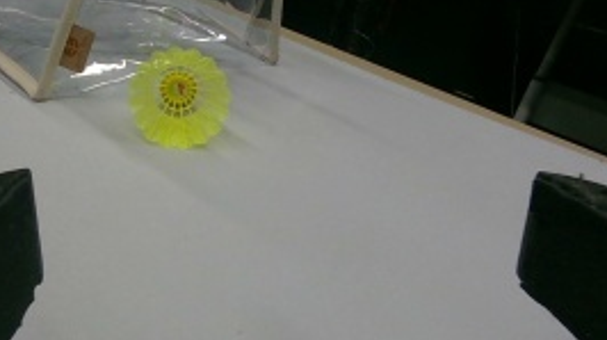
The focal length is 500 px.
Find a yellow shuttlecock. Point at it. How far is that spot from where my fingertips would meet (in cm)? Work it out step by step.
Where the fingertips would meet: pixel (275, 185), depth ≈ 11.2 cm
Yellow shuttlecock: pixel (179, 83), depth ≈ 32.2 cm
Ahead = object depth - fingertip depth = 32.2 - 11.2 = 21.0 cm
Right of the fingertips ≈ -4.6 cm
Down from the fingertips ≈ -5.4 cm
Straight-line distance = sqrt(ahead^2 + right^2 + down^2) = sqrt(21.0^2 + (-4.6)^2 + (-5.4)^2) = 22.2 cm
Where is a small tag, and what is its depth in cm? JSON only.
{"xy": [81, 37], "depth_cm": 35.0}
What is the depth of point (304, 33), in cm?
184.3
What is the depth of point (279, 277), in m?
0.24
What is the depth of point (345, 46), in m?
2.04
